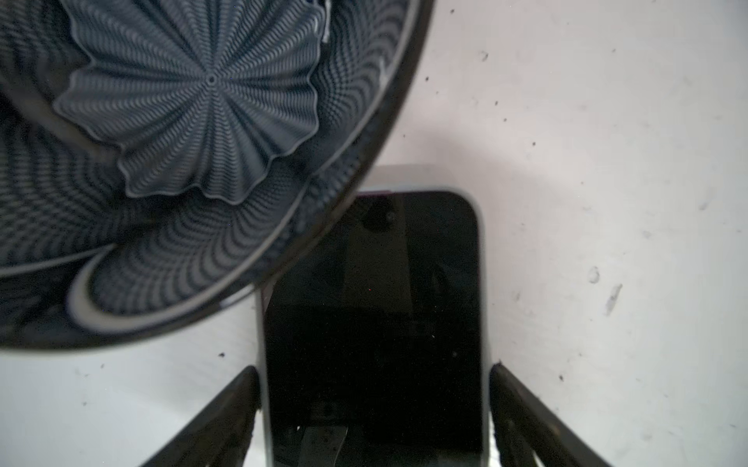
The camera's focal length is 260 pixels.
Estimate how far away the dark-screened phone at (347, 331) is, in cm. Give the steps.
Actual span ≈ 7.1 cm
Edges: (264, 335), (482, 327)
Apparent span = √((482 - 264)² + (335 - 327)²) = 218 px
Distance from the camera = focal length × actual span / apparent span = 260 × 7.1 / 218 = 8.5 cm
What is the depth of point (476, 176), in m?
0.094
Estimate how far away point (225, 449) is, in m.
0.079
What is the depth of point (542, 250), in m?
0.096
